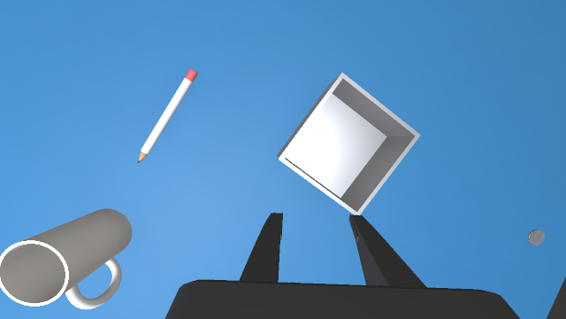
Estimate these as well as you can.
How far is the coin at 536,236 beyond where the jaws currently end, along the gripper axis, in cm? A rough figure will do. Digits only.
15
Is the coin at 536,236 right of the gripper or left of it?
right
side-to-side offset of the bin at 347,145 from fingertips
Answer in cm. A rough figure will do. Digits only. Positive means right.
6
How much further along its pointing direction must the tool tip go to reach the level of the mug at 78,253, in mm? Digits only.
32
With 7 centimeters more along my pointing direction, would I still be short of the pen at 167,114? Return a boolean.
true
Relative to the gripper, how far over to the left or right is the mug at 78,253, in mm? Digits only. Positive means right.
-232
